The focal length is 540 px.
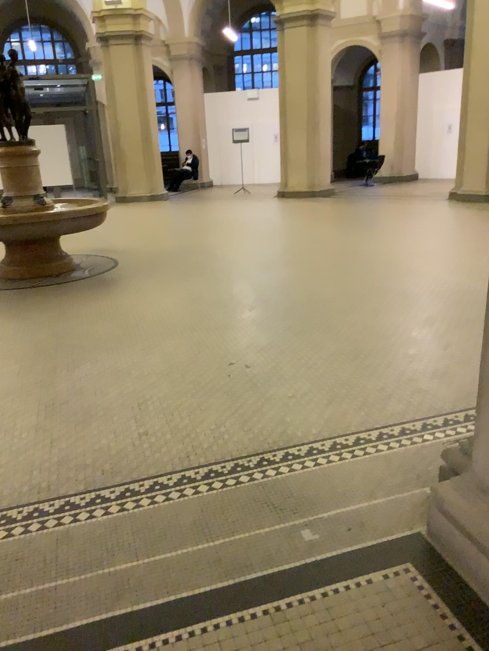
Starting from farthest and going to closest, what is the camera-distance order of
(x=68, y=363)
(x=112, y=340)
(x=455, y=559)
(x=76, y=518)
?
(x=112, y=340) → (x=68, y=363) → (x=76, y=518) → (x=455, y=559)

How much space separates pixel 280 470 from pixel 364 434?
1.67 ft

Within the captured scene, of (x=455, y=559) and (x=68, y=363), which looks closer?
(x=455, y=559)

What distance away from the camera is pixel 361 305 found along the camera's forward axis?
466 centimetres

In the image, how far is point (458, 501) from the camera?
181 cm

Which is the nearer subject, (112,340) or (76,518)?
(76,518)

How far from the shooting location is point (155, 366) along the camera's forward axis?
3.64 m

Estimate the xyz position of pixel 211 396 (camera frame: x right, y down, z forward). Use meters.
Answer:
(-0.19, 0.46, 3.17)

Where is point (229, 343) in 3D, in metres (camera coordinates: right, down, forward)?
(-0.10, 0.18, 3.98)

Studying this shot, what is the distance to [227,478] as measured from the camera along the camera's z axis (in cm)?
238

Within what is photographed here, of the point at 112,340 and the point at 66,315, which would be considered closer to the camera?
the point at 112,340

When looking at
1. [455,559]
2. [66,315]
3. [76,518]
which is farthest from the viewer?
[66,315]

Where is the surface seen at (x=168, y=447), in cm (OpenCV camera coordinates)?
(-37, 64, 265)

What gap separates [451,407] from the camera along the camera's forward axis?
289 centimetres

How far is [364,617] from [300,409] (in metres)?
1.39

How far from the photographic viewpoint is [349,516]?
2096mm

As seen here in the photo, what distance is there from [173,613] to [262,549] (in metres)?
0.40

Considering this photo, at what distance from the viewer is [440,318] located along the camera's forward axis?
4.26 m

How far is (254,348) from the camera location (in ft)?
12.7

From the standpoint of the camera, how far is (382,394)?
308 cm

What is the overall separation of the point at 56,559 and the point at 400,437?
1610 millimetres

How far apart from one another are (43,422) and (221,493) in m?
1.23

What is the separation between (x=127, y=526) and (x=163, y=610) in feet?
1.50
